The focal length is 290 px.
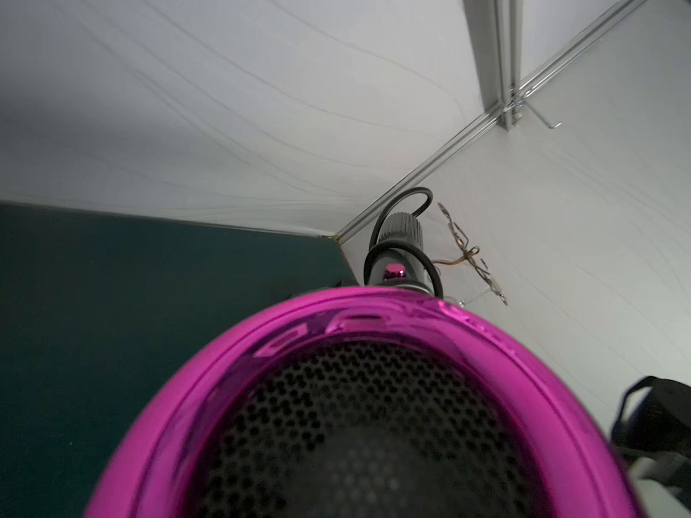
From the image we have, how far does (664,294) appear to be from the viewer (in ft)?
1.86

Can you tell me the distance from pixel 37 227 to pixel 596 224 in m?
0.96

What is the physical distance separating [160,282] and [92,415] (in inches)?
6.55

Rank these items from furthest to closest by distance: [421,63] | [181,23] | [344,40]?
[421,63] > [344,40] > [181,23]

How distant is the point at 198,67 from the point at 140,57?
5.2cm

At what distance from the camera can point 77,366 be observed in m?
0.32

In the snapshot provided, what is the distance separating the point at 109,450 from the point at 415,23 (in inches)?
23.31

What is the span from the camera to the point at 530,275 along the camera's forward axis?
69.1 centimetres

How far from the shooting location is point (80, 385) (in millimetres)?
315

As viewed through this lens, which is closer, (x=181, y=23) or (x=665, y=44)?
(x=181, y=23)

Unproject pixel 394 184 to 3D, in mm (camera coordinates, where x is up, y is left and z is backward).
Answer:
(205, -147, -832)

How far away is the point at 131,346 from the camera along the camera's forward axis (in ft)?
1.19

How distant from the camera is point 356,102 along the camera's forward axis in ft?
1.56

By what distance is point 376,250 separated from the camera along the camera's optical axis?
14.2cm

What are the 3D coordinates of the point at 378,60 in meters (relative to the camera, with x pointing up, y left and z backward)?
(0.275, -0.050, -0.419)

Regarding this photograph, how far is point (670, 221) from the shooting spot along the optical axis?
0.56 m

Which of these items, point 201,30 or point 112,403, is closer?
point 201,30
